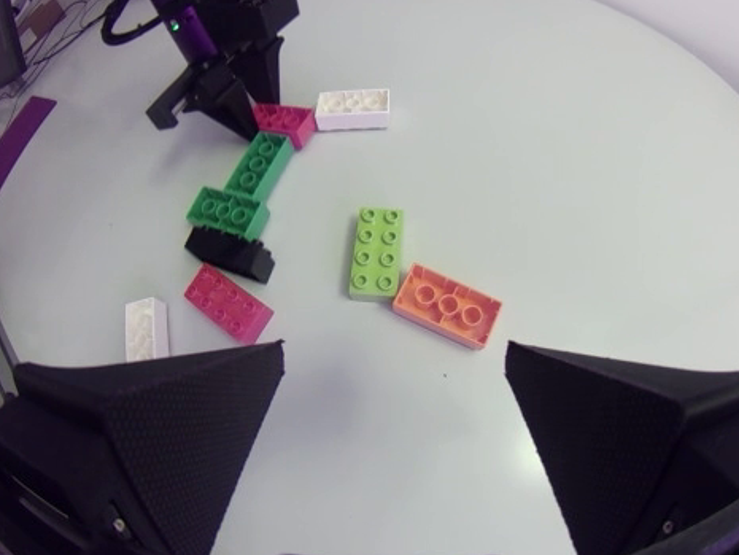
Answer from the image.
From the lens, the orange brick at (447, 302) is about 0.228 m away.
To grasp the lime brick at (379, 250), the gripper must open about 0.031 m.
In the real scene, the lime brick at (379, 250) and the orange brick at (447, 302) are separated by 0.056 m, point to point.
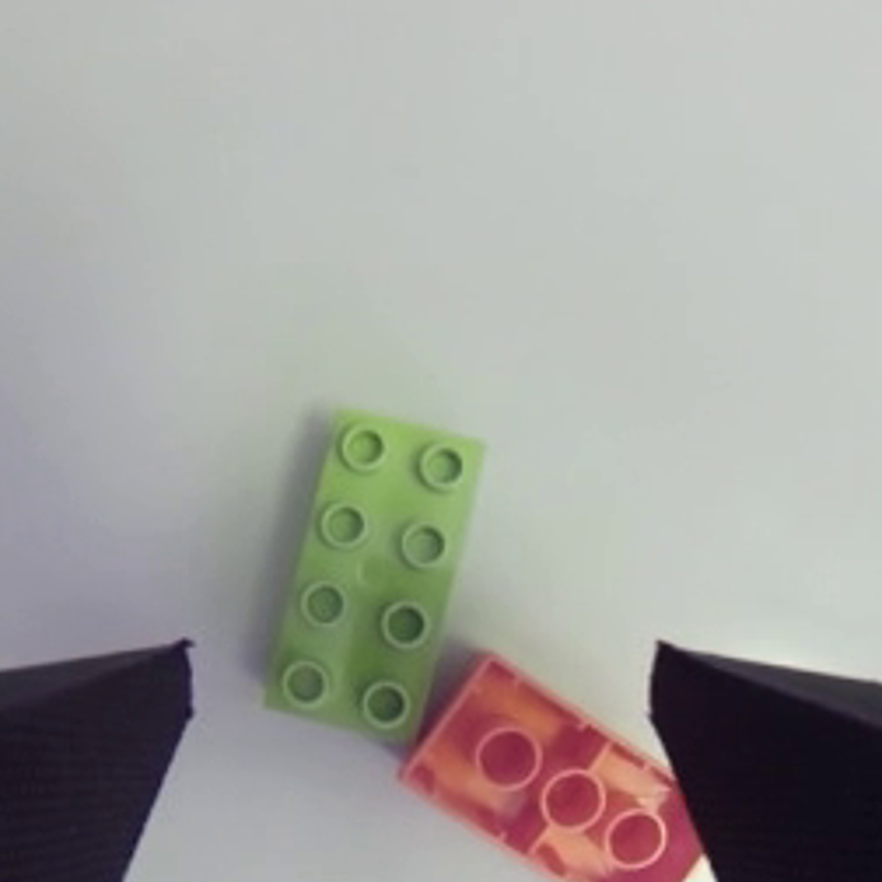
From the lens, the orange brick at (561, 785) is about 0.147 m away.
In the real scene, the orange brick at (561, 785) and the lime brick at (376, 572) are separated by 0.056 m, point to point.
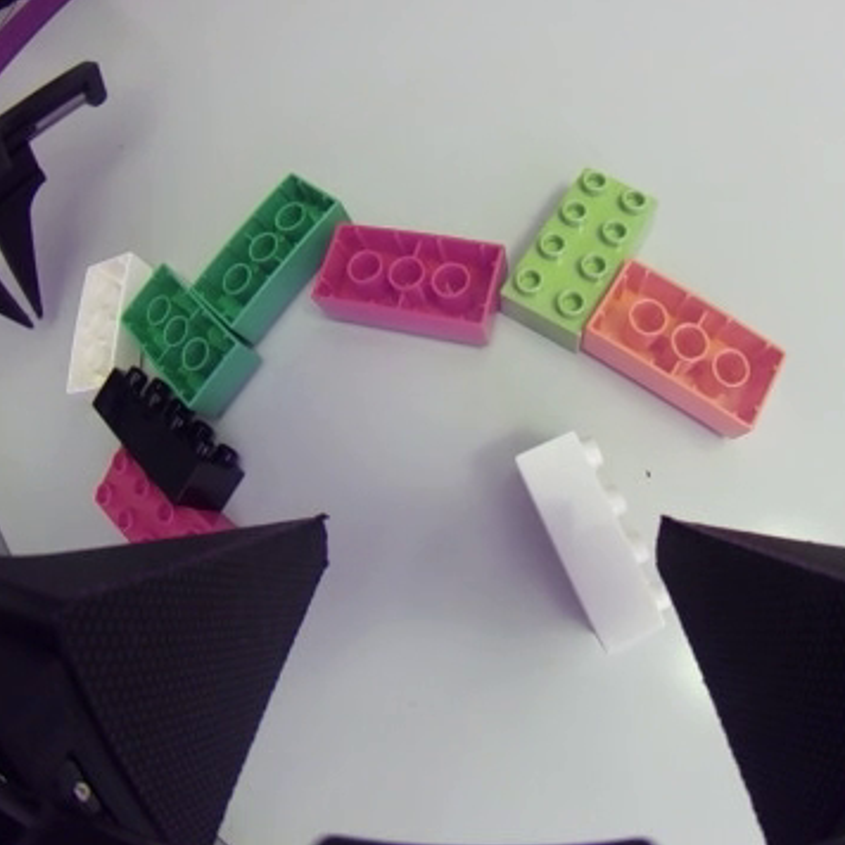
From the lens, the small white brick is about 0.145 m away.
